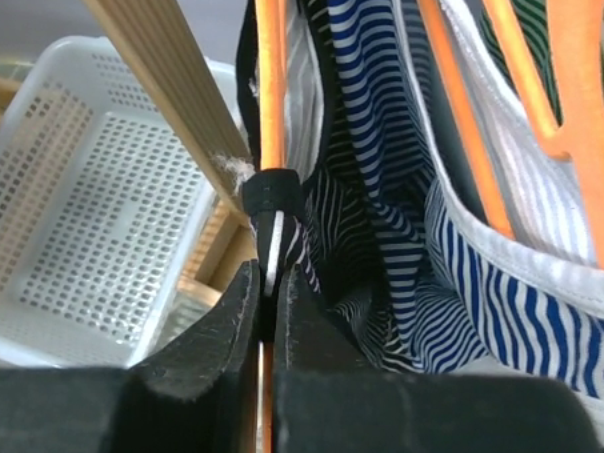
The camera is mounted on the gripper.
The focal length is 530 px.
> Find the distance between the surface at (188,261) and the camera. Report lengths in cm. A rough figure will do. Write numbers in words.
forty-nine centimetres
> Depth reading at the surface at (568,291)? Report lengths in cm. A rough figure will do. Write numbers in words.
fourteen centimetres
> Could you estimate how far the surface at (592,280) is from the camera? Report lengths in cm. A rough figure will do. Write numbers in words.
thirteen centimetres
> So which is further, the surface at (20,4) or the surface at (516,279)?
the surface at (20,4)
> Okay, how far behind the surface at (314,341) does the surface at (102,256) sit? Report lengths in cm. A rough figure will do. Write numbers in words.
fifty-one centimetres
